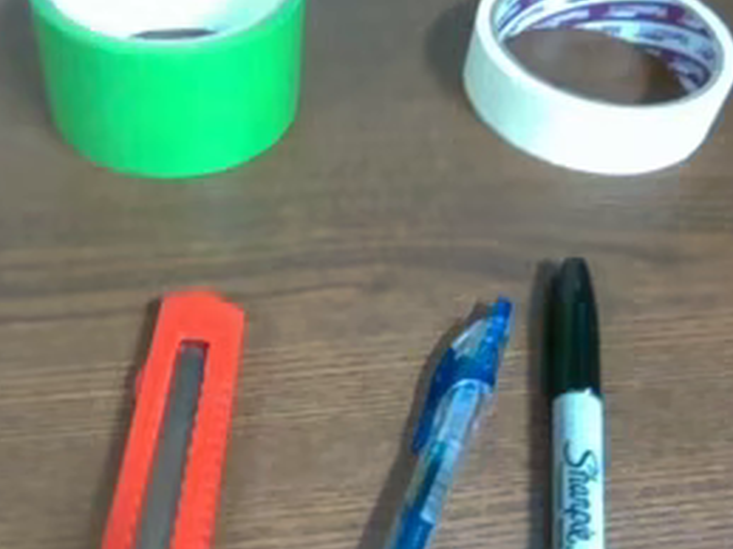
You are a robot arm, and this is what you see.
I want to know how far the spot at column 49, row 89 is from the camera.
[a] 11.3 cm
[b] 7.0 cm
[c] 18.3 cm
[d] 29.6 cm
d
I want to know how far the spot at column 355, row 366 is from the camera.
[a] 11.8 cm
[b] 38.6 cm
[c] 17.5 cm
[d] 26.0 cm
d
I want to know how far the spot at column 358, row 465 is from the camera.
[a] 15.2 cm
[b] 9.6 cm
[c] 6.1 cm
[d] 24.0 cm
d
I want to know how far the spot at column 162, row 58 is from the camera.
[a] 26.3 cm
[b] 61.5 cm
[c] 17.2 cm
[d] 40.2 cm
a
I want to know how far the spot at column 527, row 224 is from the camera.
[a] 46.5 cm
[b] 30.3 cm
b
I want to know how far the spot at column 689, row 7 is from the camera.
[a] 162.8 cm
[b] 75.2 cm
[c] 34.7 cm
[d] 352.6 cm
c
